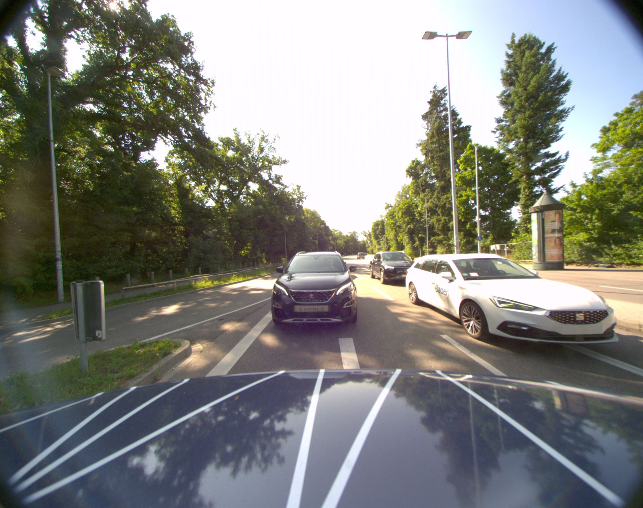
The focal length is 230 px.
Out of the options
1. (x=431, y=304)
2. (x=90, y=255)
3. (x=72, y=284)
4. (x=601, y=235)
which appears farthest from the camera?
(x=601, y=235)

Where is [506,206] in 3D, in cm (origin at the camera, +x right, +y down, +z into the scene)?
(2327, -624, 2852)

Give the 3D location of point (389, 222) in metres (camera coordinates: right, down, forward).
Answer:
(20.20, -10.40, 68.11)

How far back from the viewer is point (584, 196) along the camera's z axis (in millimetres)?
18928

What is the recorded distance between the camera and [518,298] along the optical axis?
11.4 ft

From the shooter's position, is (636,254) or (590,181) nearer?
(636,254)

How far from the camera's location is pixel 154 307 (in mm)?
8695

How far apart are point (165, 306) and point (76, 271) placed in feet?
28.0

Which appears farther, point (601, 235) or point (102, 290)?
point (601, 235)

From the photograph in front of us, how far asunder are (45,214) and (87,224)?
213 centimetres

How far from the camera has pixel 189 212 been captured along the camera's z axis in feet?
76.9

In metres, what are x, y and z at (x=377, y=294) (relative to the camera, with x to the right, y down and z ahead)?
(2.15, 1.49, 8.86)

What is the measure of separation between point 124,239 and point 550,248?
27.3 meters

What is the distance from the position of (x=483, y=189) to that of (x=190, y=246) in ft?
120

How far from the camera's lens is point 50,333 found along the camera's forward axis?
609 centimetres

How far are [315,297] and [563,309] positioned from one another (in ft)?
11.9

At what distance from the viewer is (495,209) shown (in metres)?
30.3

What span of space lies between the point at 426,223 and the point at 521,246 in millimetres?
23431

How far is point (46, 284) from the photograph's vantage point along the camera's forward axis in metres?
10.1

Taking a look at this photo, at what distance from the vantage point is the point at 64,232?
11.9 m

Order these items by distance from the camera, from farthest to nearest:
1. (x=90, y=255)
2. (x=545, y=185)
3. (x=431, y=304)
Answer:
(x=545, y=185) → (x=90, y=255) → (x=431, y=304)

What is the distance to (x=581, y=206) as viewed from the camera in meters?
15.7

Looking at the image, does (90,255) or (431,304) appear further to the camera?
(90,255)
